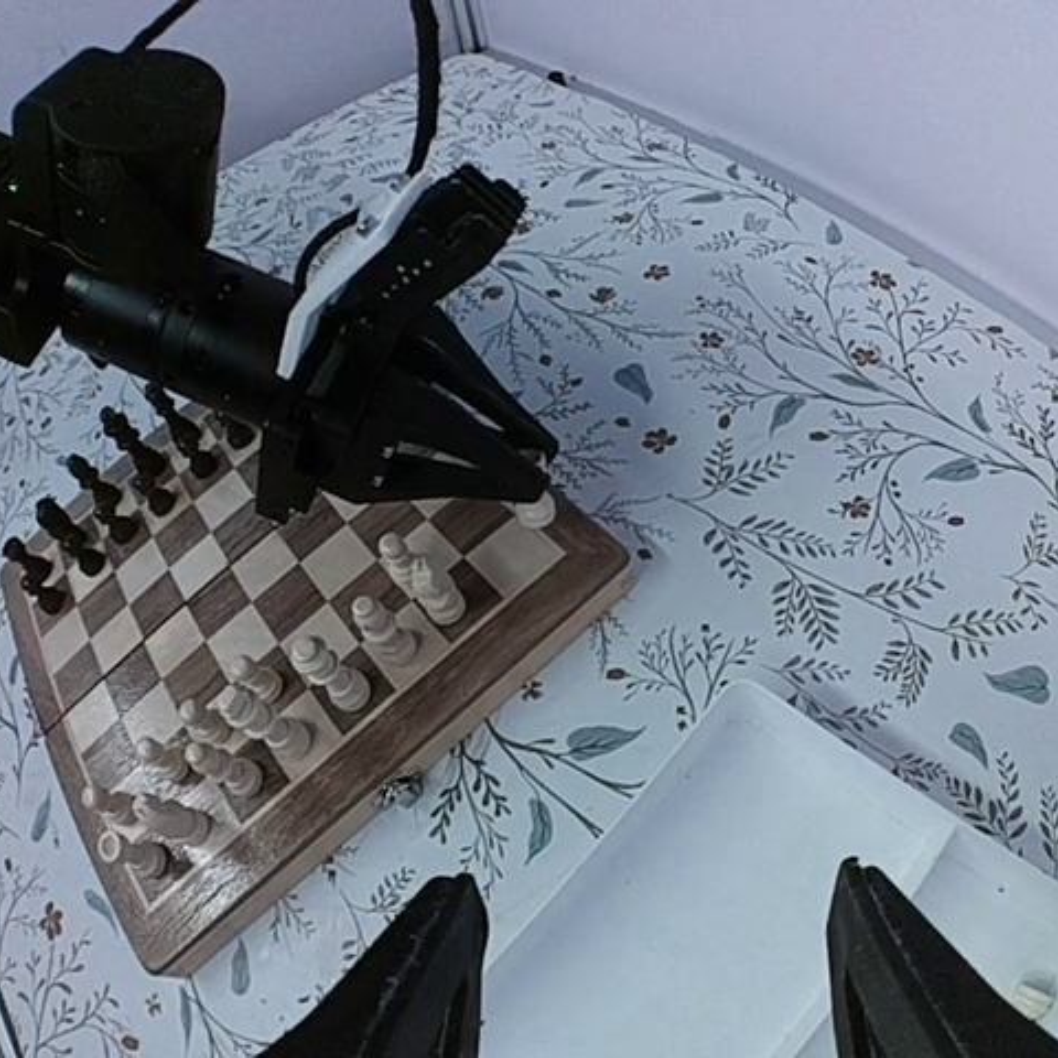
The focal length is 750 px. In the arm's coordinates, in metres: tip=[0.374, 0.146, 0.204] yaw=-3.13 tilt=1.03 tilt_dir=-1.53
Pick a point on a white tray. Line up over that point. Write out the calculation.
White tray: at (679, 942)
Going straight down, the gripper lands at: (682, 945)
Gap right in the picture ~ -0.001 m
Gap up in the picture ~ 0.002 m
Picture right, in the arm's axes = (cos(yaw), sin(yaw)) = (cos(-3.13), sin(-3.13)) = (-1.000, -0.012)
Picture up, in the arm's axes = (-sin(yaw), cos(yaw)) = (0.012, -1.000)
Move = gap right * picture right + gap up * picture up = -0.001 * (-1.000, -0.012) + 0.002 * (0.012, -1.000) = (0.001, -0.002) m
Goal = tip + move = (0.374, 0.146) + (0.001, -0.002) = (0.375, 0.144) m
Distance to move = sqrt(0.001**2 + (-0.002)**2) = 0.002 m
Lined up before the move (within 0.02 m)? 0.002 < 0.02, so yes
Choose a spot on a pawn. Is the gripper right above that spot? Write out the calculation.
Pawn: at (162, 759)
Going straight down, the gripper lands at: (682, 945)
Gap right in the picture ~ -0.217 m
Gap up in the picture ~ 0.060 m
Picture right, in the arm's axes = (cos(yaw), sin(yaw)) = (cos(-3.13), sin(-3.13)) = (-1.000, -0.012)
Picture up, in the arm's axes = (-sin(yaw), cos(yaw)) = (0.012, -1.000)
Move = gap right * picture right + gap up * picture up = -0.217 * (-1.000, -0.012) + 0.060 * (0.012, -1.000) = (0.218, -0.057) m
Goal = tip + move = (0.374, 0.146) + (0.218, -0.057) = (0.592, 0.089) m
Distance to move = sqrt(0.218**2 + (-0.057)**2) = 0.225 m
Lined up (within 0.02 m)? 0.225 >= 0.02, so no
